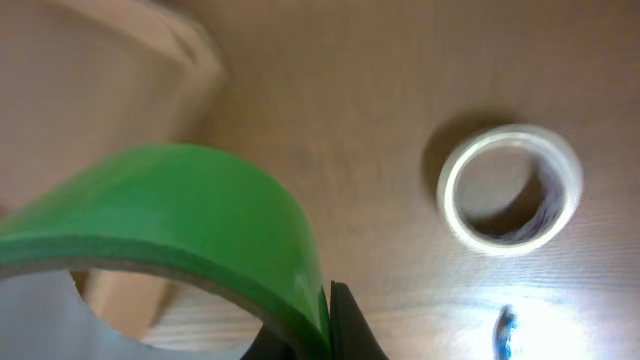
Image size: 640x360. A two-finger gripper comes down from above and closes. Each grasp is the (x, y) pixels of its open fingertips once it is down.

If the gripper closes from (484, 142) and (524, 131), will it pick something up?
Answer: No

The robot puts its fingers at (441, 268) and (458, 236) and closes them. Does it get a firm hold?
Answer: No

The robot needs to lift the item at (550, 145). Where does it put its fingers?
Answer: [[463, 251], [481, 218]]

